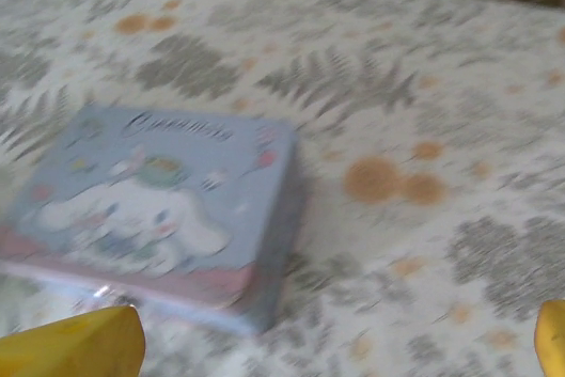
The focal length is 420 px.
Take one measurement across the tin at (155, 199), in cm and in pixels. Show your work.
Physical size ≈ 18.4 cm
Endpoints: (36, 168), (295, 235)
Apparent size = √((295 − 36)² + (235 − 168)²) = 268 px
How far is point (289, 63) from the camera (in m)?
0.433
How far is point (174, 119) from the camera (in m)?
0.296
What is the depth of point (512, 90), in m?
0.384
